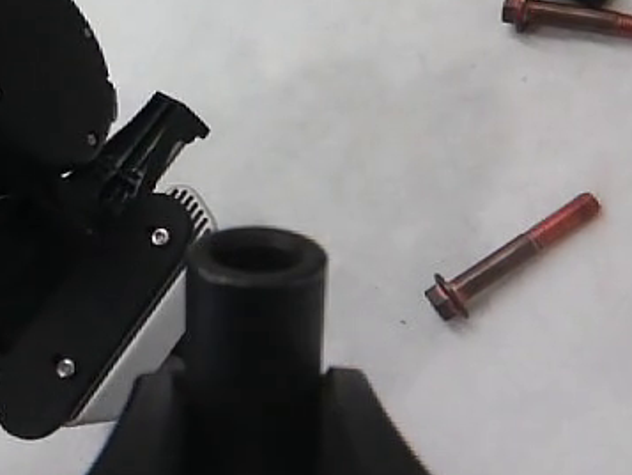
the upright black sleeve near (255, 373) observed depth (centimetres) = 10.5
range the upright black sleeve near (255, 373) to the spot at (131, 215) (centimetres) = 14.0
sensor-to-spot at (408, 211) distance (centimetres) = 38.0
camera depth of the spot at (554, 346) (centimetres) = 34.5
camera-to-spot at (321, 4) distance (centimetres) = 42.6
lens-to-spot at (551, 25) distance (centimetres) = 37.8
